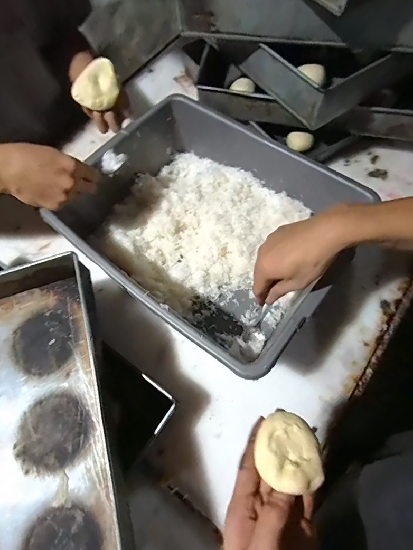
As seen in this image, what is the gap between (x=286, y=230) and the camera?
0.34 metres

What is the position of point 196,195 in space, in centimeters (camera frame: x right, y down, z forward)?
(-1.7, -13.4, 52.2)

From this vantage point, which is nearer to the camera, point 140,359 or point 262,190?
point 140,359

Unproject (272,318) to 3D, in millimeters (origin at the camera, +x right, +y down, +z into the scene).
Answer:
(100, 65, 471)

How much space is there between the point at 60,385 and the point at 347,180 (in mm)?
473

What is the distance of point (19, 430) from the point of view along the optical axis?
384 millimetres

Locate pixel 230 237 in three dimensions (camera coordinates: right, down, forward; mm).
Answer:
(38, -60, 498)

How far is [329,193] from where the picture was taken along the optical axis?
0.46 meters

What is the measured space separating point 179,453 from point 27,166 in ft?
1.34

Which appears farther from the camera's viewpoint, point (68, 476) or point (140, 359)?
point (140, 359)

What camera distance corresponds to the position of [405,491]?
0.29m

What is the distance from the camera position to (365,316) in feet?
1.56

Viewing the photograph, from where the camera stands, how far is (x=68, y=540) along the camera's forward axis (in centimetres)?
33.6

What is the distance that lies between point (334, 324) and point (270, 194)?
0.23 meters

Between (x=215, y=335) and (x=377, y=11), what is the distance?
47.2 centimetres

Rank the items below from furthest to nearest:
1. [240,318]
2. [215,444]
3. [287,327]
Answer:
1. [240,318]
2. [215,444]
3. [287,327]

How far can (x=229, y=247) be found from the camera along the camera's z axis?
1.640 ft

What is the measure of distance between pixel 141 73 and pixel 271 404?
2.528 feet

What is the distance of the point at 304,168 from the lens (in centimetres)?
45.8

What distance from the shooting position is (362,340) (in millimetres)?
464

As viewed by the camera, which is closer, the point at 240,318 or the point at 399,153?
the point at 240,318

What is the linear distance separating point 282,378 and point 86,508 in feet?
0.94

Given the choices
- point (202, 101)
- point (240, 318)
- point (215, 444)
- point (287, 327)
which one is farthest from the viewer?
point (202, 101)
